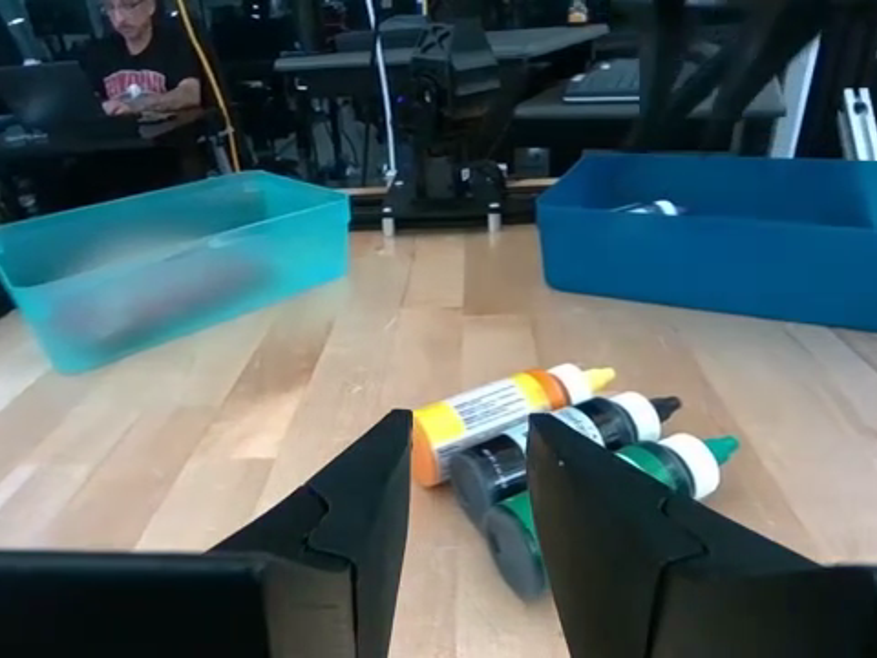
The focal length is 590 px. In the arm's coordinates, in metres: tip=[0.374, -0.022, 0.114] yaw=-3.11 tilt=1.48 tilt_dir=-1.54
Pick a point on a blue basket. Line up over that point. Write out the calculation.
Blue basket: at (804, 240)
Where the gripper would land: below the picture
Offset right in the picture ≈ 0.228 m
Offset up in the picture ≈ 0.260 m
Picture right, in the arm's axes = (cos(yaw), sin(yaw)) = (cos(-3.11), sin(-3.11)) = (-1.000, -0.032)
Picture up, in the arm's axes = (-sin(yaw), cos(yaw)) = (0.032, -1.000)
Move = offset right × picture right + offset up × picture up = 0.228 × (-1.000, -0.032) + 0.260 × (0.032, -1.000) = (-0.220, -0.267) m
Target = tip + move = (0.374, -0.022) + (-0.220, -0.267) = (0.154, -0.289) m
Distance to move = √((-0.220)² + (-0.267)²) = 0.346 m
Lined up before moving (within 0.02 m)? 0.346 ≥ 0.02, so no
